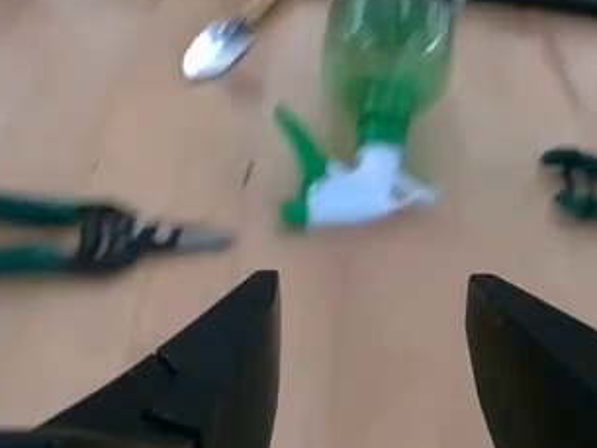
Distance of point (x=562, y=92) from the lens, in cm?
49.8 cm
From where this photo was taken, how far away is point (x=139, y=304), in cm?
31.1 cm
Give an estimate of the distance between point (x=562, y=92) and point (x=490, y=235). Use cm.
19.4 cm
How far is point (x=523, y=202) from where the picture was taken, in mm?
398 mm
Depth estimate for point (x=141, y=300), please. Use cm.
31.3 cm
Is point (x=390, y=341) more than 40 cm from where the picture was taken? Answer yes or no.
no
